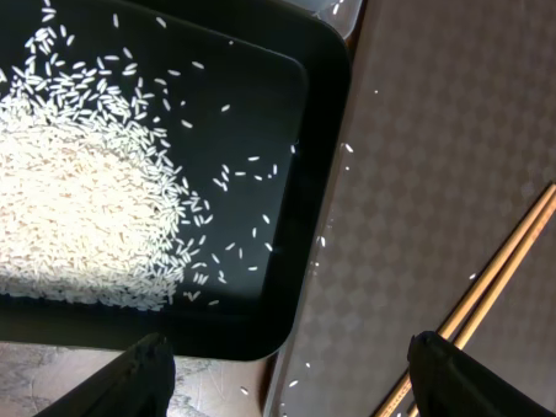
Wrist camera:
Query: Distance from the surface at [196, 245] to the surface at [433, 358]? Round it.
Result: Best guess: 18 centimetres.
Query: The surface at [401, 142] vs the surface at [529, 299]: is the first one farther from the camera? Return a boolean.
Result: false
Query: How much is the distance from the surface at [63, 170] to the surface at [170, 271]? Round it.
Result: Around 8 centimetres, point to point.
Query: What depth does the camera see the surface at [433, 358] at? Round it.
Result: Estimated at 7 centimetres.
